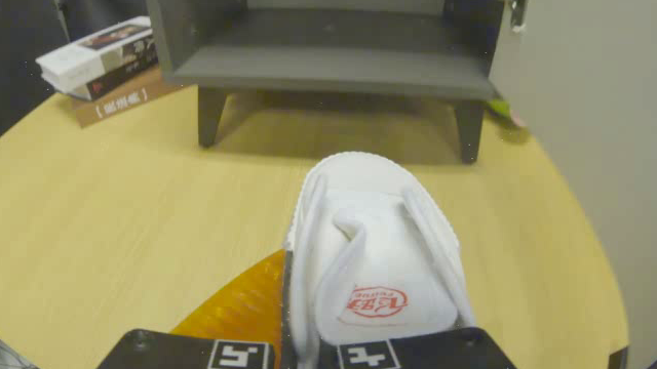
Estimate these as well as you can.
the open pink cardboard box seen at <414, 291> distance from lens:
No open pink cardboard box in view.
the point at <55, 185> to the point at <270, 155> dist:
30.0 cm.
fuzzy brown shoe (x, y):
Not visible.
